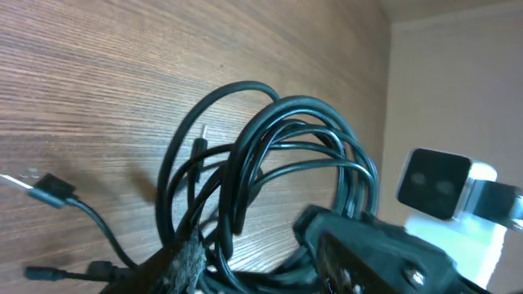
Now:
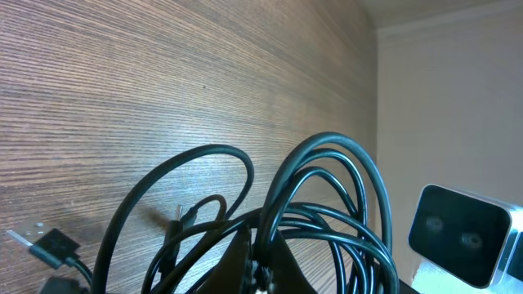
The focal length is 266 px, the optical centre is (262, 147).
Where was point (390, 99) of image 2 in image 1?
[400, 94]
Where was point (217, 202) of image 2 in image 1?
hidden
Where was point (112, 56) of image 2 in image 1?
[143, 30]
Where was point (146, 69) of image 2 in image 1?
[171, 44]
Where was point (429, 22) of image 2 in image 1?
[444, 18]
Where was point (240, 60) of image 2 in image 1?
[256, 44]
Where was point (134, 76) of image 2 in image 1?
[160, 49]
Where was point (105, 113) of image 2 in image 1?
[134, 80]
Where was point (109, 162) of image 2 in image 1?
[136, 125]
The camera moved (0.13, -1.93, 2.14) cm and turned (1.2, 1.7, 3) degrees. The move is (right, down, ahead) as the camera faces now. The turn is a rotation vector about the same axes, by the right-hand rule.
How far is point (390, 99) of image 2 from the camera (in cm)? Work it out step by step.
Same point in image 1: (400, 94)
Lens distortion: small
Corrected for the turn = (400, 94) rotated by (-1.2, -1.7, -3) degrees = (387, 94)
Disparity in y = 94 - 99 = -5 px, too small to triangulate
Depth: about 78.7 cm
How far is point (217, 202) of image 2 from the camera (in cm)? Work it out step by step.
Same point in image 1: hidden, so can't triangulate
Depth: about 28.2 cm
